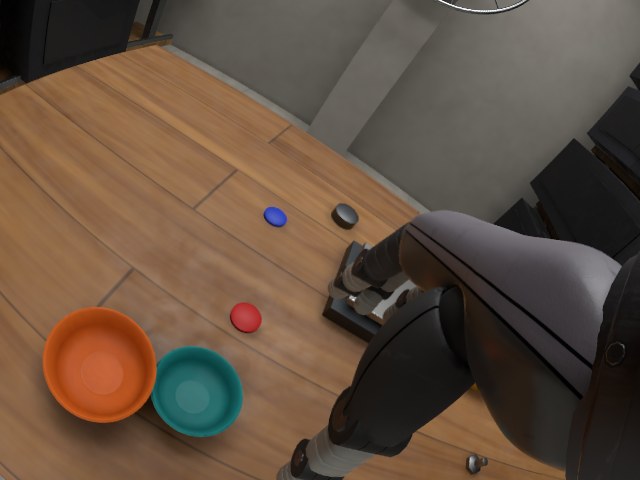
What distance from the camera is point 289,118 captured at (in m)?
2.594

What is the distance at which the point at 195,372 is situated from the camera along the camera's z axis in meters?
0.286

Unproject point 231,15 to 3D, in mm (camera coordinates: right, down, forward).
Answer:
(-751, -1905, 2233)

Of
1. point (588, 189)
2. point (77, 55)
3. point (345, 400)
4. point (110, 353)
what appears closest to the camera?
point (345, 400)

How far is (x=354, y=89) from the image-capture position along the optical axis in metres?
2.015

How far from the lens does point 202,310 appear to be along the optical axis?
1.127ft

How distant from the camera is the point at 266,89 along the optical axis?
8.473 ft

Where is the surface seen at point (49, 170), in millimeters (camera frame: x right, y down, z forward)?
(-368, -95, 328)

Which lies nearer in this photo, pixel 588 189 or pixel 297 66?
pixel 588 189

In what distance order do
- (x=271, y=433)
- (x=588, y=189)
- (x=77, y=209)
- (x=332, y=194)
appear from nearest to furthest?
(x=271, y=433), (x=77, y=209), (x=332, y=194), (x=588, y=189)

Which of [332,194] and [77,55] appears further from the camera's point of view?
[77,55]

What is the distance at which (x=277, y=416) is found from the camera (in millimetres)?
308

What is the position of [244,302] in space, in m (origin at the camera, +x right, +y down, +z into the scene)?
(-0.089, 0.074, 0.373)

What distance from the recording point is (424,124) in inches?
94.31

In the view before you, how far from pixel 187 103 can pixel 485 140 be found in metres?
2.412

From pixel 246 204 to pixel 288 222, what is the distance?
0.236 ft

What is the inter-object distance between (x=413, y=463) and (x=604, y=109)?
292.8cm

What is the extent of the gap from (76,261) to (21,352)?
0.398 ft

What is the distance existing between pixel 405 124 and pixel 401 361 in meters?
2.643

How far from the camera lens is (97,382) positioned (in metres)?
0.229

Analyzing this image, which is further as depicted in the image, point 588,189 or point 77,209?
point 588,189

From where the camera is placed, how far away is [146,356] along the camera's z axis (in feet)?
0.822

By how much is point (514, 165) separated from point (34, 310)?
292.4cm
